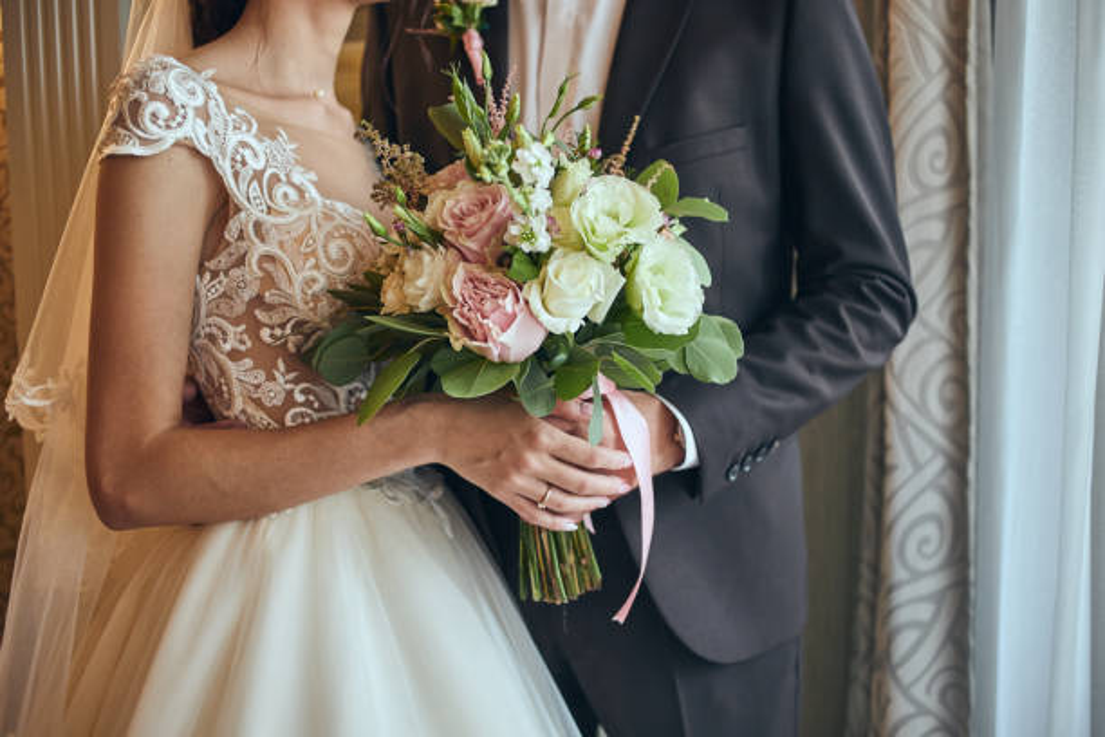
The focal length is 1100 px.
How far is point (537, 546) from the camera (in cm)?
92.0
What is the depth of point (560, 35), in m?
1.084
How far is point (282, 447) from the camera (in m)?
0.881
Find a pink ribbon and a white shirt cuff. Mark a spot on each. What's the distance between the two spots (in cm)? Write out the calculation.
Pink ribbon: at (643, 470), depth ≈ 85.2 cm
White shirt cuff: at (687, 439), depth ≈ 89.2 cm
Difference in the image plane ≈ 4.4 cm
Depth difference = 89.2 - 85.2 = 4.0 cm
Distance = √(difference in the image plane² + depth difference²) = √(4.4² + 4.0²) = 5.9 cm
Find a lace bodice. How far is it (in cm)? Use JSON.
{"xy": [251, 248], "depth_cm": 90.1}
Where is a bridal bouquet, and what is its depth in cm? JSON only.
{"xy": [529, 284], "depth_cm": 77.6}
